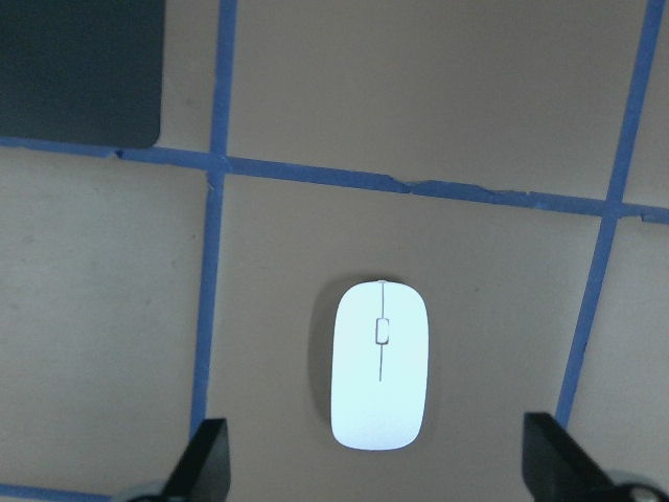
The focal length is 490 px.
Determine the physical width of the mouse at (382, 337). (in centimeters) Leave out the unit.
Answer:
5.7
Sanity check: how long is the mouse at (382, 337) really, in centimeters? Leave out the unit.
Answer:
11.0
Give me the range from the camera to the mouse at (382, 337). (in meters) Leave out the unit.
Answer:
0.290
